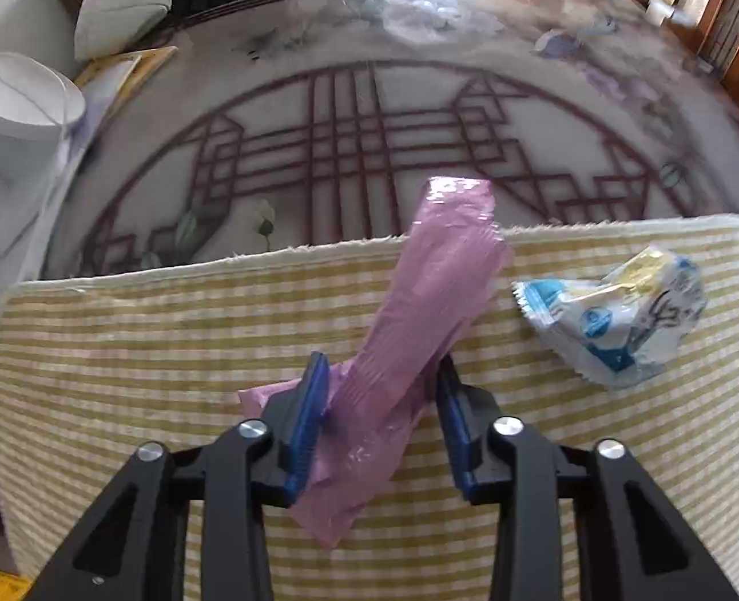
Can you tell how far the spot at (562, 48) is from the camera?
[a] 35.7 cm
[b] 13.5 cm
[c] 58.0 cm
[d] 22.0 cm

d

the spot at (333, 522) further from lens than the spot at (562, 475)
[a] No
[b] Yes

b

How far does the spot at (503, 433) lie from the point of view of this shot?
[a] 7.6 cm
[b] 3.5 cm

a

